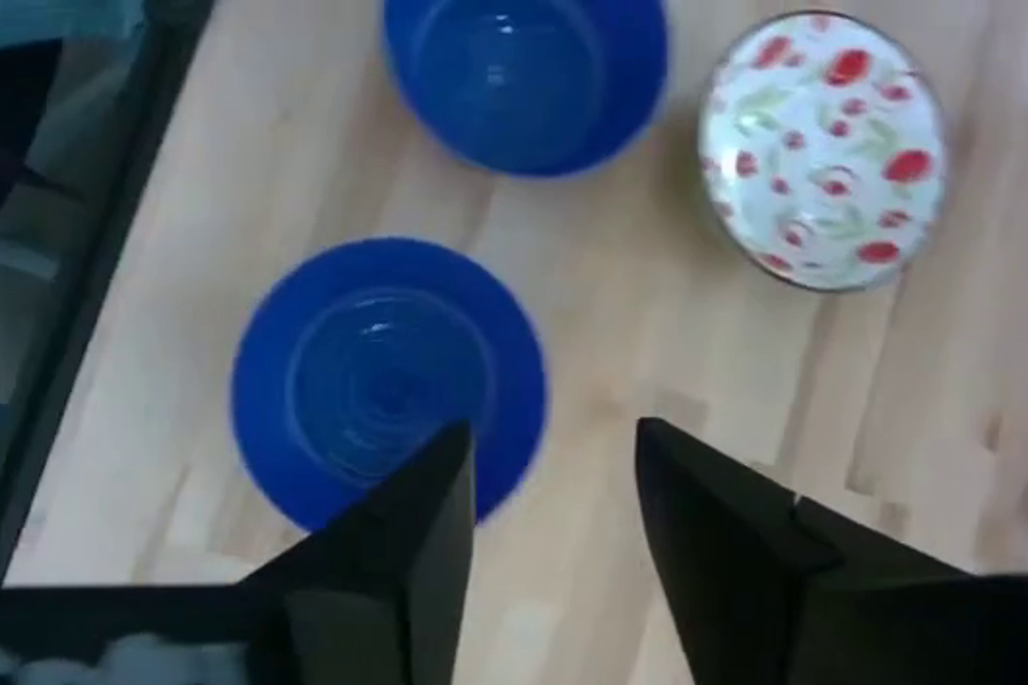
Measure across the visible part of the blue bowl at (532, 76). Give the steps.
Physical size ~ 11.3 cm
Edge pixels: (402, 88), (662, 88)
Apparent size = 662 - 402 = 260 px
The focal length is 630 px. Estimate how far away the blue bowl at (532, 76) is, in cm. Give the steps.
Depth = focal length * physical size / apparent size = 630 * 11.3 / 260 = 27.4 cm
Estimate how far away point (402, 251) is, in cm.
24.5
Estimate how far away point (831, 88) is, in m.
0.295
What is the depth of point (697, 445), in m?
0.093
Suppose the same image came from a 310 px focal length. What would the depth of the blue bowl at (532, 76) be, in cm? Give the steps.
Depth = focal length * physical size / apparent size = 310 * 11.3 / 260 = 13.5 cm
